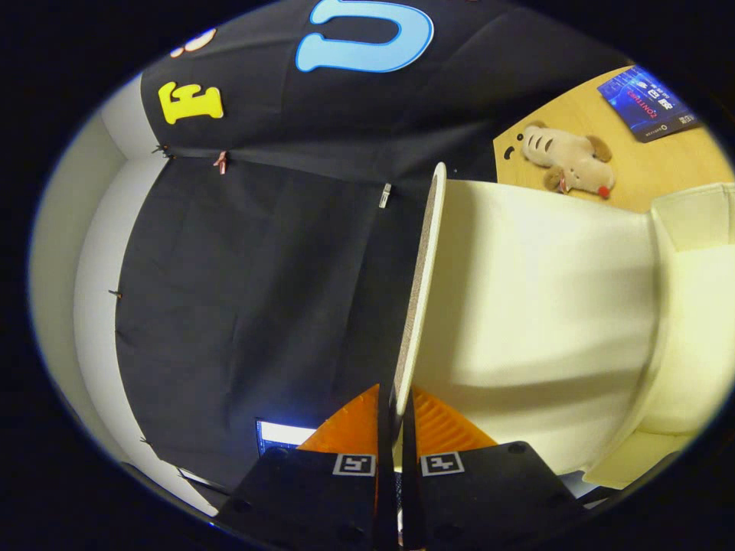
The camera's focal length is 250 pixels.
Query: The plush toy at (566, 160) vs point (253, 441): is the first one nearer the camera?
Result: yes
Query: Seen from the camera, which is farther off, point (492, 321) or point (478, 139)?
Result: point (478, 139)
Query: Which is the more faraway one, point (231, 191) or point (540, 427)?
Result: point (231, 191)
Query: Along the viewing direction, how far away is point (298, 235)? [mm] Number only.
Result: 813
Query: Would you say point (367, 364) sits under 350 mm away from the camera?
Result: no
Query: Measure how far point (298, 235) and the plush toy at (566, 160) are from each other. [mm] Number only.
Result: 775
